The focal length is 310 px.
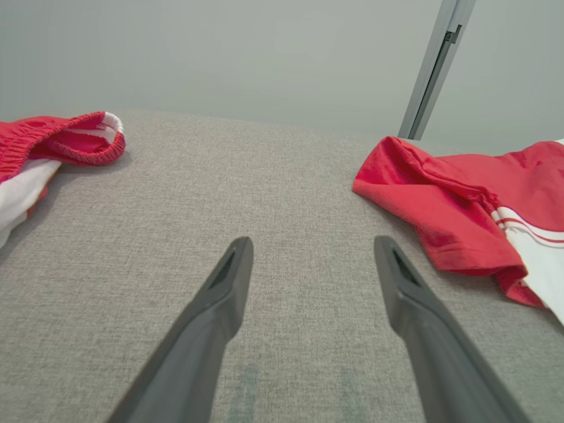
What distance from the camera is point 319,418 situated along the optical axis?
13.8cm

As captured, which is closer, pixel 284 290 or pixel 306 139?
pixel 284 290

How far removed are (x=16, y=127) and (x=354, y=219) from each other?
251mm

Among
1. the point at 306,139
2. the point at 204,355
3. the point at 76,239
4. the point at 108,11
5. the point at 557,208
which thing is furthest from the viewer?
the point at 108,11

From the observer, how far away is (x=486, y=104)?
2.049 ft

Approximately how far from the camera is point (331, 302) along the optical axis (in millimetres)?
179

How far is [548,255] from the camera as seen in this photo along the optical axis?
0.670 ft

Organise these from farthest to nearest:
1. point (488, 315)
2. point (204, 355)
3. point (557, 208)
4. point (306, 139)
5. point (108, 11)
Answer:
point (108, 11)
point (306, 139)
point (557, 208)
point (488, 315)
point (204, 355)

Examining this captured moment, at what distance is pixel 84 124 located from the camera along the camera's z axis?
0.817ft

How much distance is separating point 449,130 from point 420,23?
0.25m

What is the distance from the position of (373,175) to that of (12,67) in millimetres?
708

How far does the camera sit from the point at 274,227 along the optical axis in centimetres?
22.4

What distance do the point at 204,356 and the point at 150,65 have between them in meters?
0.65

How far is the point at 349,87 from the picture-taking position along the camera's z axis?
608 mm

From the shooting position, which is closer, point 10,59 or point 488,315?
point 488,315

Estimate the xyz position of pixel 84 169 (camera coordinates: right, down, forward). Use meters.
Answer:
(-0.160, -0.035, 0.265)

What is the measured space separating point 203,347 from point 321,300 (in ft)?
0.39

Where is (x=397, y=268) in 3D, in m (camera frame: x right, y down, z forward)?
(0.033, 0.016, 0.085)

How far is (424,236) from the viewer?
0.681 ft

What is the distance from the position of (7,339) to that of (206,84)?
0.55m

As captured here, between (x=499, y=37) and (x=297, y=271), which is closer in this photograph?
(x=297, y=271)

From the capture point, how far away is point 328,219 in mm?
234

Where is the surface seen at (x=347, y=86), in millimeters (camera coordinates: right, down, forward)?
(132, -255, 607)
